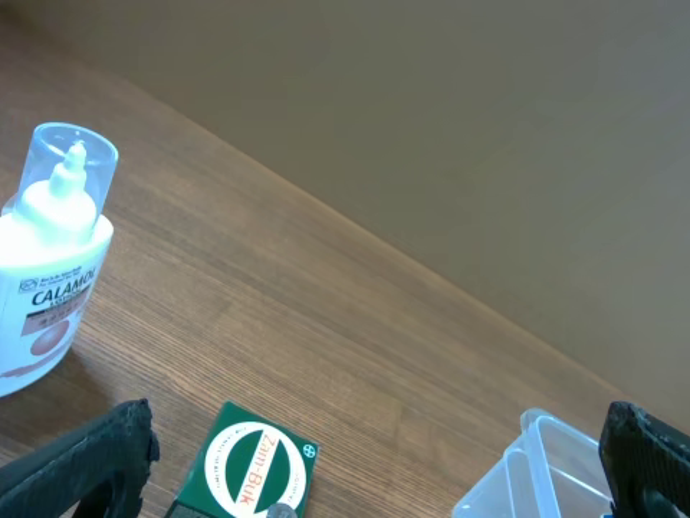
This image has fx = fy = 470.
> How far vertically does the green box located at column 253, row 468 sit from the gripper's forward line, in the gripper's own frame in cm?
down by 12.9 centimetres
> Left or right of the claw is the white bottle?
left
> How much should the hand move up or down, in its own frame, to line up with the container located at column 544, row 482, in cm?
down by 13.9 centimetres
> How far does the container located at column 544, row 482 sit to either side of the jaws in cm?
right by 8.6 centimetres
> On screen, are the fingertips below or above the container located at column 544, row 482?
above
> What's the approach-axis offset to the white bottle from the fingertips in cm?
9.7 centimetres
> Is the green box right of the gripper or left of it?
left
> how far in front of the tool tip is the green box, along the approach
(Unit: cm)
9.6 centimetres
